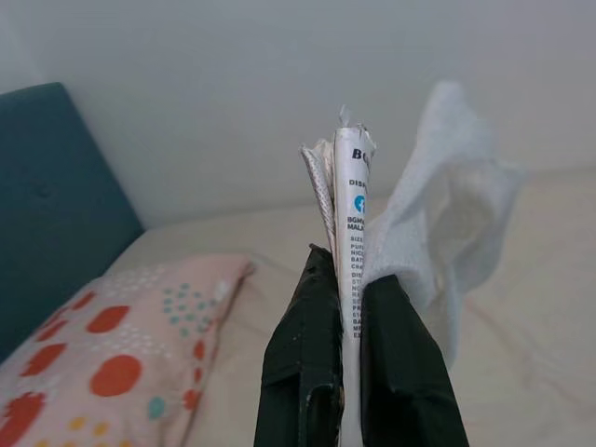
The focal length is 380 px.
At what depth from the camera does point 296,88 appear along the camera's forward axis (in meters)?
0.85

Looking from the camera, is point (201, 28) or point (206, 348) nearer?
point (206, 348)

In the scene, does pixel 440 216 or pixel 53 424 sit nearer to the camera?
pixel 440 216

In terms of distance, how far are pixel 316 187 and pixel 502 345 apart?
0.53 metres

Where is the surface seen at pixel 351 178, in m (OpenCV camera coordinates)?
(0.013, -0.012, 0.101)

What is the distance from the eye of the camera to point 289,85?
0.85m

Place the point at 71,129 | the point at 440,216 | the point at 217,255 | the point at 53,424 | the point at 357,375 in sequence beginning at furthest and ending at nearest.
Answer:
the point at 71,129 → the point at 217,255 → the point at 53,424 → the point at 440,216 → the point at 357,375

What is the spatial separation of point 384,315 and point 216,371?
1.997ft

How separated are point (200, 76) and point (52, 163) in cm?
39.2

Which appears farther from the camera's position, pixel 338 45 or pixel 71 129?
pixel 71 129

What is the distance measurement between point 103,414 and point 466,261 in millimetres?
475

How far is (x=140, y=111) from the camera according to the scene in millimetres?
939

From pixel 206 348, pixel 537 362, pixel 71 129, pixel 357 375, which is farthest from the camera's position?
pixel 71 129

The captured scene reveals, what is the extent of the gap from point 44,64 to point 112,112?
18.6 cm

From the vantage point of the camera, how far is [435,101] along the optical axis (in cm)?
12.7

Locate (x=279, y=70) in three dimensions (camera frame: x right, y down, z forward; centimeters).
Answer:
(-5.0, -33.8, 84.0)

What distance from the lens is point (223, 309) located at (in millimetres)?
680

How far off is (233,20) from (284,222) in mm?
457

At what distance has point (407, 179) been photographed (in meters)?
0.12

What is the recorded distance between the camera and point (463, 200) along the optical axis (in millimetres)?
113

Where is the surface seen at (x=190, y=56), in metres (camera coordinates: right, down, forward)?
(-0.251, -0.376, 0.854)

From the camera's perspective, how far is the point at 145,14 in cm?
82.5

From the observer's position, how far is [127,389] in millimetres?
470
